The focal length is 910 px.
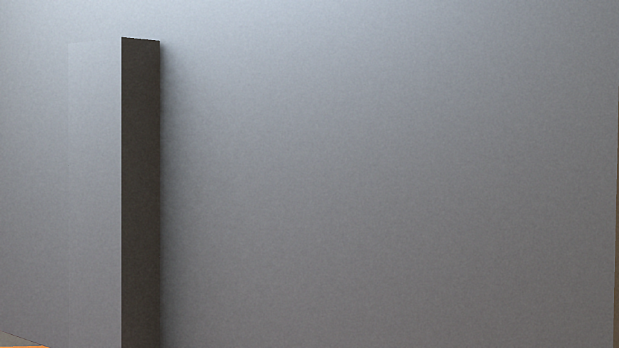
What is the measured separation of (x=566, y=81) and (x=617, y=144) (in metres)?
0.03

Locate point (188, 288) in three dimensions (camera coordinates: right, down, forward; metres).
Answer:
(-0.066, 0.062, 0.490)

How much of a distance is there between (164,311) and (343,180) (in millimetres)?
156

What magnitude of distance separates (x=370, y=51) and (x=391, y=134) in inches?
1.49

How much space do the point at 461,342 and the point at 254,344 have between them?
0.13 metres

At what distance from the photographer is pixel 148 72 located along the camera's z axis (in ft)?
1.62

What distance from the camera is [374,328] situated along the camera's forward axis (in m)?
0.40

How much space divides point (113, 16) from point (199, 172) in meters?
0.12

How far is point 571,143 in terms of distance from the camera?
0.33 m

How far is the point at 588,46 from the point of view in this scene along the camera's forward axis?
0.32 metres

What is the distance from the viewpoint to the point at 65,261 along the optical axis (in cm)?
58.2

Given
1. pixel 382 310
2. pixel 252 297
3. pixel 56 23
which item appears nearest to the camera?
pixel 382 310

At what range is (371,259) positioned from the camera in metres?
0.40

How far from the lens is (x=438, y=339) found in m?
0.37

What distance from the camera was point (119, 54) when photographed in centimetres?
48.4

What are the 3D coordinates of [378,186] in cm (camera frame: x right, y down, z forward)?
(3.0, 0.5, 39.1)

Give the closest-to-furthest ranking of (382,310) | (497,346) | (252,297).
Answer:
(497,346) → (382,310) → (252,297)

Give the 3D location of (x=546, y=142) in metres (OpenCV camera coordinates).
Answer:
(0.087, -0.012, 0.333)

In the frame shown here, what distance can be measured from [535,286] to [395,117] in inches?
3.68

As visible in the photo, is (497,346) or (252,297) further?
(252,297)

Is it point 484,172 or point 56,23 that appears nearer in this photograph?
point 484,172

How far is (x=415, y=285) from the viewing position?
378 millimetres
